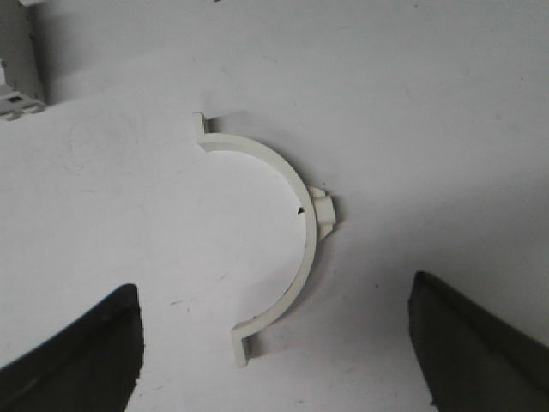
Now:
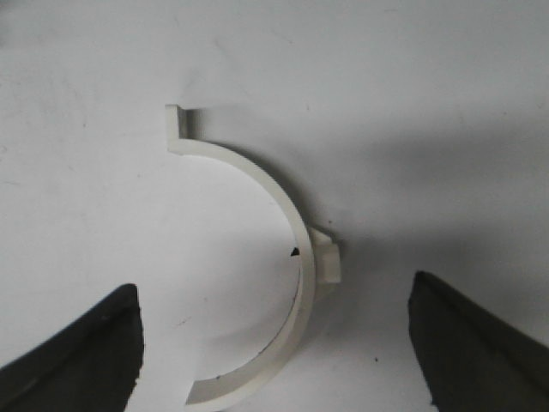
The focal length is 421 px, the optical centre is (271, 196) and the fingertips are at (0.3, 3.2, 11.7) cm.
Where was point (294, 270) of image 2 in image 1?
[302, 224]
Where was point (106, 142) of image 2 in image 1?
[153, 151]
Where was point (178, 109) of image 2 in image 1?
[202, 115]
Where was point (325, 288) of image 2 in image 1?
[325, 228]
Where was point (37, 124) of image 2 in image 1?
[103, 146]
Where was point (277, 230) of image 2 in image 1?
[285, 196]
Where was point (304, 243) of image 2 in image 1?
[306, 199]
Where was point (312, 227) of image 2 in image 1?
[310, 186]
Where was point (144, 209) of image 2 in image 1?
[185, 196]
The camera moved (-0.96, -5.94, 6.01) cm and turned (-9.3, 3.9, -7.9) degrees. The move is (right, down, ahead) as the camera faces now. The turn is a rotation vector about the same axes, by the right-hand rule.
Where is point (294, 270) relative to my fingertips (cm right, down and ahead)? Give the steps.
In image 1: (302, 224)
Lens distortion: small
Corrected for the turn = (302, 224) rotated by (9.3, -3.9, 7.9) degrees = (274, 158)
Disparity in y = 158 - 270 = -112 px
Pixels from centre = 158 - 196 = -38 px
Depth = (focal length * move down - pixels from centre * move ahead) / disparity = (421 * (-5.94) - (-38) * 6.01) / (-112) = (-2500.74 - (-228.38)) / (-112) = -2272.36 / (-112) = 20.3 cm
Right of the camera = (x - centre x) * depth / focal length = (294 - 271) * 20.3 / 421 = 1.1 cm
Down from the camera = (y - centre y) * depth / focal length = (270 - 196) * 20.3 / 421 = 3.6 cm
From the fingertips = (right, down, depth) - fingertips = (1.1, 3.6, 20.3) - (0.3, 3.2, 11.7) = (0.8, 0.4, 8.6) cm
Between the fingers? no
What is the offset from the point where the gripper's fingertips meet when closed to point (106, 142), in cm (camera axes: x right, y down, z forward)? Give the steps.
In image 1: (153, 151)
Lens distortion: small
Corrected for the turn = (153, 151) rotated by (9.3, -3.9, 7.9) degrees = (129, 59)
Disparity in y = 59 - 142 = -83 px
Pixels from centre = 59 - 196 = -137 px
Depth = (focal length * move down - pixels from centre * move ahead) / disparity = (421 * (-5.94) - (-137) * 6.01) / (-83) = (-2500.74 - (-823.37)) / (-83) = -1677.37 / (-83) = 20.2 cm
Right of the camera = (x - centre x) * depth / focal length = (106 - 271) * 20.2 / 421 = -7.9 cm
Down from the camera = (y - centre y) * depth / focal length = (142 - 196) * 20.2 / 421 = -2.6 cm
From the fingertips = (right, down, depth) - fingertips = (-7.9, -2.6, 20.2) - (0.3, 3.2, 11.7) = (-8.2, -5.8, 8.5) cm
Between the fingers? no
